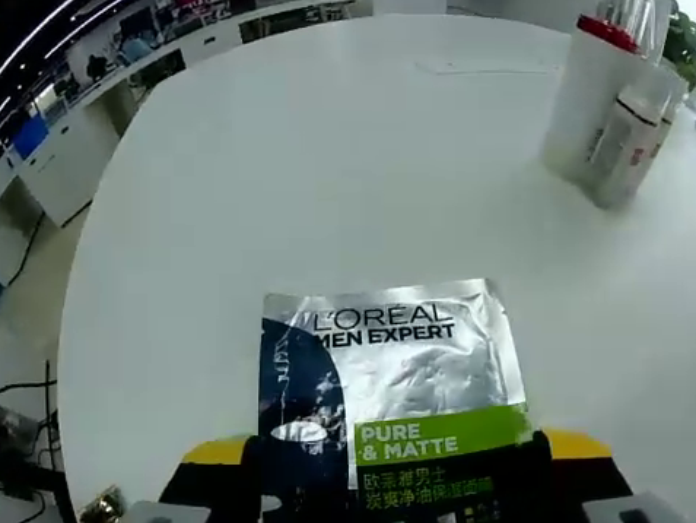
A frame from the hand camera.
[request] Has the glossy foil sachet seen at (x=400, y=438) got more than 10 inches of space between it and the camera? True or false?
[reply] False.
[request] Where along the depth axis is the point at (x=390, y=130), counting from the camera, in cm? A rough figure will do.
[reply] That's 25 centimetres.
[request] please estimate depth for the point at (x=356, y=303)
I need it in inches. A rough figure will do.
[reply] Estimated at 6 inches.
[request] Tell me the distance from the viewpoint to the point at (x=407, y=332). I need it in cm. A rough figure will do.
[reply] 14 centimetres or so.
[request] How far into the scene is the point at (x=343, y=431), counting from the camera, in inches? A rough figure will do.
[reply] 5 inches, roughly.
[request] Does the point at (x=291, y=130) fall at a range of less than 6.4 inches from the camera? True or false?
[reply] False.
